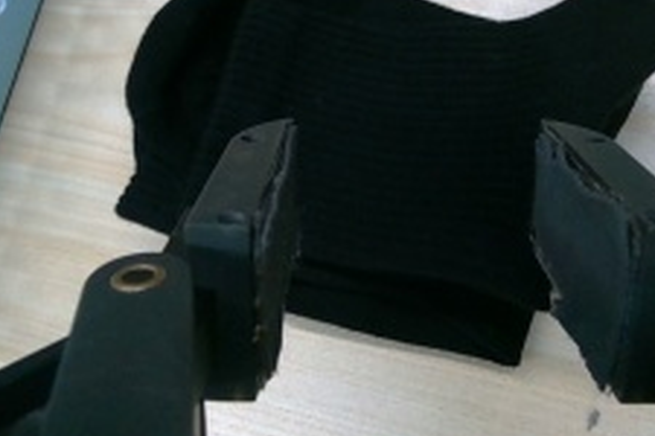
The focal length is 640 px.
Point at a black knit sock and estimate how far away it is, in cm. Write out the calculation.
Location: (417, 88)
Edges: (425, 5), (429, 345)
Size in the image = √((429 − 425)² + (345 − 5)²) = 340 px
Real size ≈ 10.2 cm
Depth = focal length × real size ÷ size in the image = 640 × 10.2 ÷ 340 = 19.2 cm
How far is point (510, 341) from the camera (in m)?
0.171
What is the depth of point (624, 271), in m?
0.074
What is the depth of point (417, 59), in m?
0.190
